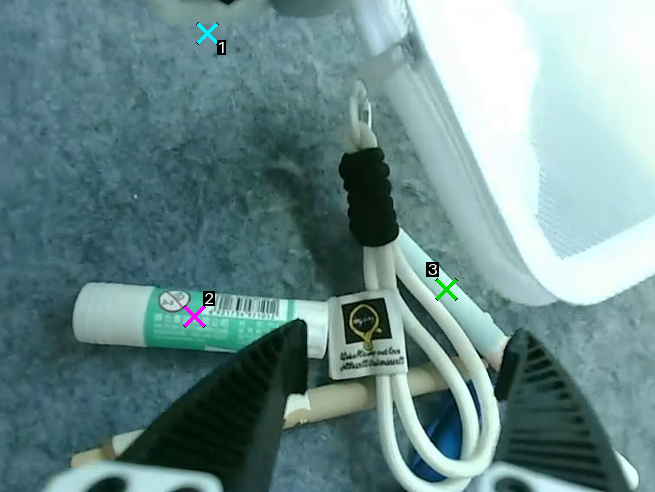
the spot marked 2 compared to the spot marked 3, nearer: spot marked 2
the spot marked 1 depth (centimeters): 19.1
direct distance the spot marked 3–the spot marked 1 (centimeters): 14.2
